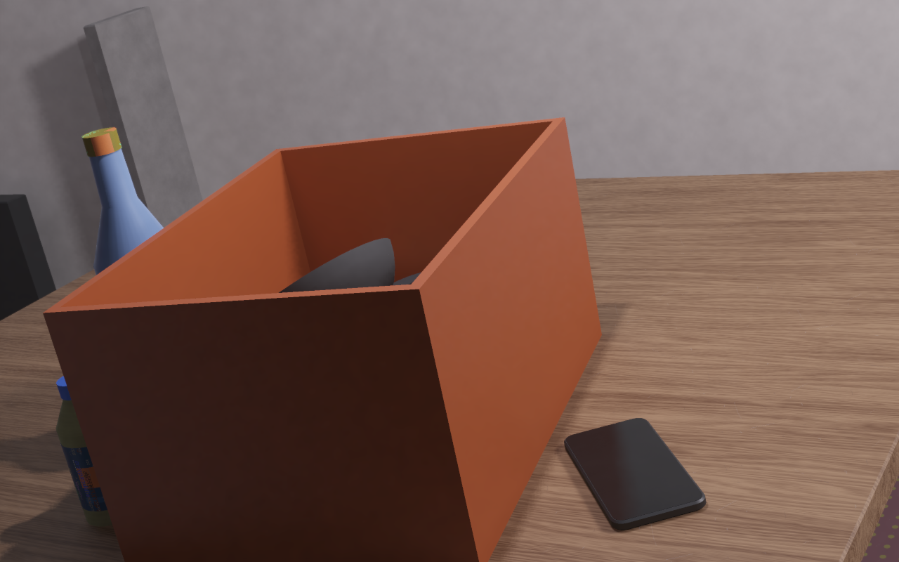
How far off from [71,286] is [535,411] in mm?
919

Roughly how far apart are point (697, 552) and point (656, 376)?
284 mm

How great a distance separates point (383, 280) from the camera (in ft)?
3.482

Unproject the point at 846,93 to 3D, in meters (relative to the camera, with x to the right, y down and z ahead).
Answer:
(0.965, -0.455, 3.181)

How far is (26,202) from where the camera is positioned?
150.50 inches

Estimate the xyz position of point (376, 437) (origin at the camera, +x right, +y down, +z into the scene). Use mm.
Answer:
(-51, 109, 910)

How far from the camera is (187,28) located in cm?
359.0

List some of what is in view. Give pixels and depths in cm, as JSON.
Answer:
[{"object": "phone", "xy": [633, 474], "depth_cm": 99.8}]

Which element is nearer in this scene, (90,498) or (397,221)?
(90,498)

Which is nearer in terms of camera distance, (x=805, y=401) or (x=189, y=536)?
(x=189, y=536)

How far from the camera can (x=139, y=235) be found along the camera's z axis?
3.758ft

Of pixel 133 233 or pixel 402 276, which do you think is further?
pixel 402 276

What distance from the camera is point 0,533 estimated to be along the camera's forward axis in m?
1.131

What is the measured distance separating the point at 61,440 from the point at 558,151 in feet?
1.622

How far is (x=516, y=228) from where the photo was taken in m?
1.048

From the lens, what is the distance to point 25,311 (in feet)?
5.593

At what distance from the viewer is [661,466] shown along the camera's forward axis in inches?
39.39

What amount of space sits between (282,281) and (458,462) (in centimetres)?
44.0
